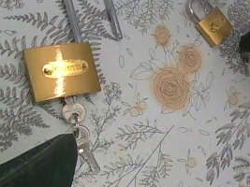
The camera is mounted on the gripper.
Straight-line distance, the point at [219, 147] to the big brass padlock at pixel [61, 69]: 17.8 centimeters.
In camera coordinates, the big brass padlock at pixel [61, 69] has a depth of 31.7 centimeters.
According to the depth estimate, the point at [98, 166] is 32.4 centimeters from the camera.
